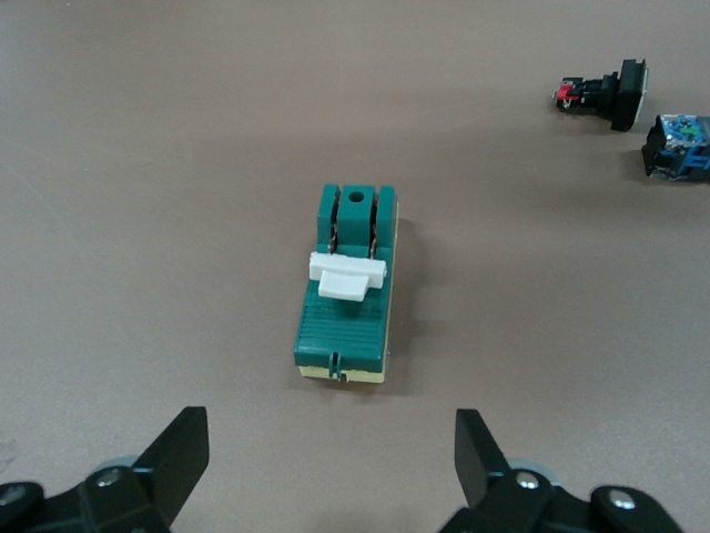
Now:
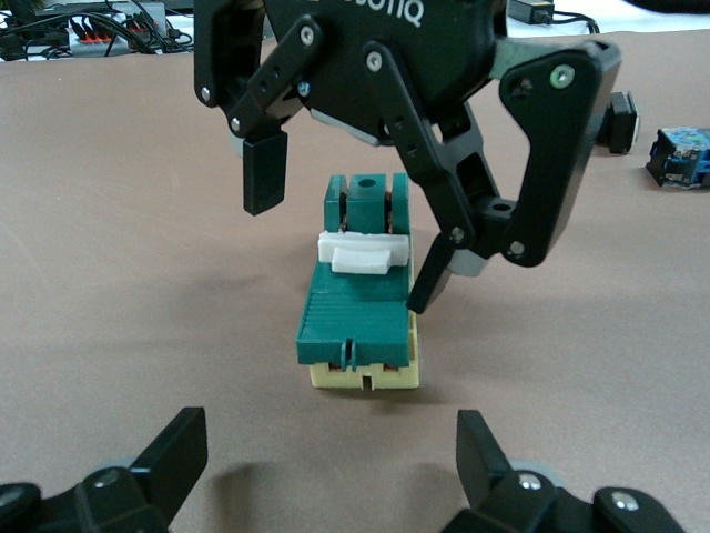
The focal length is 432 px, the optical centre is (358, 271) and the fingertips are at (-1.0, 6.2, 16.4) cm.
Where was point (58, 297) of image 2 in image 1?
[93, 278]
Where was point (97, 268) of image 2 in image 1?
[123, 249]
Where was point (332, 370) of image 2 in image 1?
[319, 367]
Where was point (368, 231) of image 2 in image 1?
[353, 251]
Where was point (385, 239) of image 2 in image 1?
[366, 265]
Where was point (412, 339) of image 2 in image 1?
[386, 350]
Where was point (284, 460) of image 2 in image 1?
[280, 453]
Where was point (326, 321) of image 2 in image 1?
[317, 334]
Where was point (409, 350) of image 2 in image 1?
[383, 360]
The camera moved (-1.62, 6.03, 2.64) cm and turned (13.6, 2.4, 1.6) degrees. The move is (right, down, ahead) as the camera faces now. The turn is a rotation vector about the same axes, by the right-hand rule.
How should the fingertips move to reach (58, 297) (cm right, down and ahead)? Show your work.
Match in image 1: (93, 278)
Lens distortion: small
Corrected for the turn = (93, 278) rotated by (-13.6, -2.4, -1.6) degrees = (59, 393)
Parallax in y = 393 - 297 = 96 px
Pixels from centre = 393 - 271 = 122 px
Depth = (focal length * move down - pixels from centre * move ahead) / parallax = (432 * 6.03 - 122 * 2.64) / 96 = (2604.96 - 322.08) / 96 = 2282.88 / 96 = 23.8 cm
Right of the camera ≈ -16.8 cm
Down from the camera ≈ 1.4 cm
Offset = (right, down, depth) - fingertips = (-16.8, 1.4, 23.8) - (-1.0, 6.2, 16.4) = (-15.8, -4.8, 7.4) cm
Between the fingers? no
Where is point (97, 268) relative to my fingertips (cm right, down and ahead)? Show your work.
Match in image 1: (123, 249)
Lens distortion: small
Corrected for the turn = (123, 249) rotated by (-13.6, -2.4, -1.6) degrees = (95, 360)
Parallax in y = 360 - 268 = 92 px
Pixels from centre = 360 - 271 = 89 px
Depth = (focal length * move down - pixels from centre * move ahead) / parallax = (432 * 6.03 - 89 * 2.64) / 92 = (2604.96 - 234.96) / 92 = 2370 / 92 = 25.8 cm
Right of the camera ≈ -15.8 cm
Down from the camera ≈ -0.2 cm
Offset = (right, down, depth) - fingertips = (-15.8, -0.2, 25.8) - (-1.0, 6.2, 16.4) = (-14.8, -6.4, 9.4) cm
Between the fingers? no
